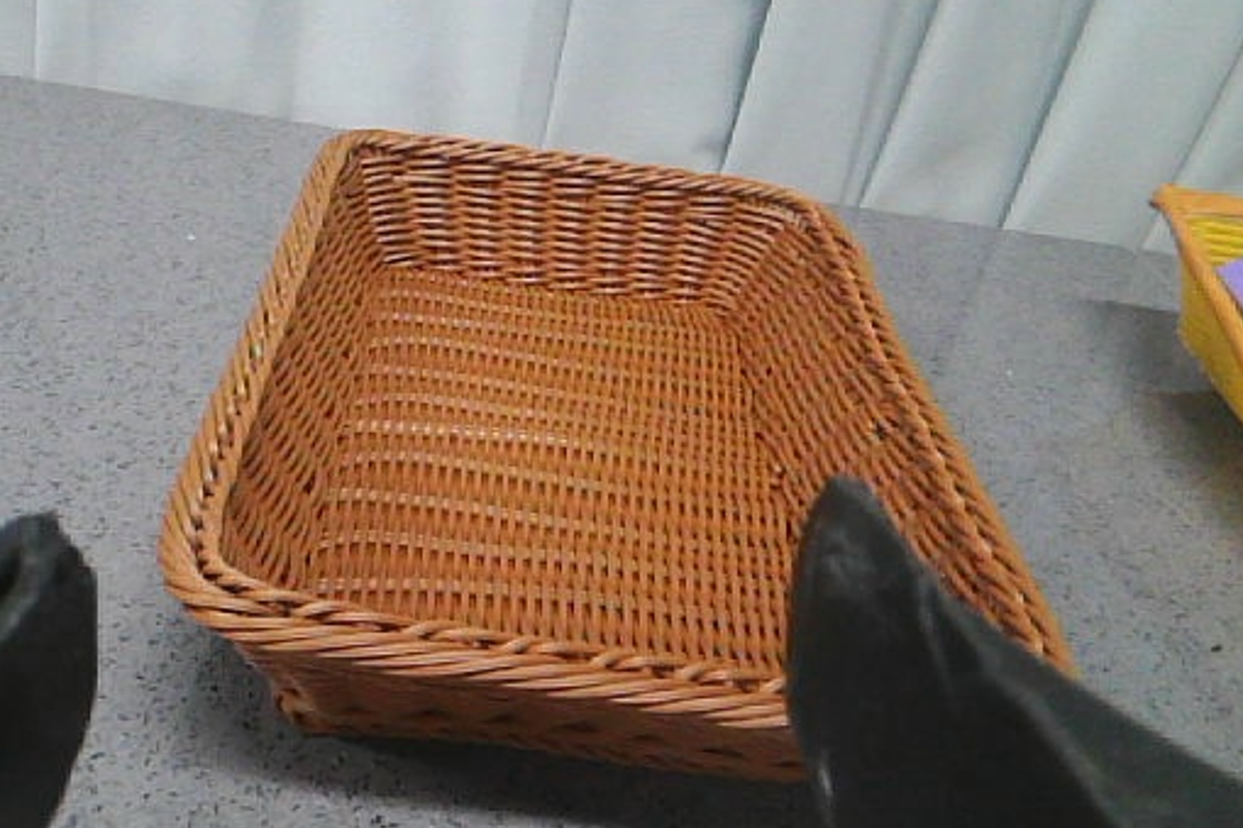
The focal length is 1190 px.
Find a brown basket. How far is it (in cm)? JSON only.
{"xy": [536, 409], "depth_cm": 48.5}
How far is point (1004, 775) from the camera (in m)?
0.08
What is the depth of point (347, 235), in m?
0.53
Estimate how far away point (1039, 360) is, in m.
0.62
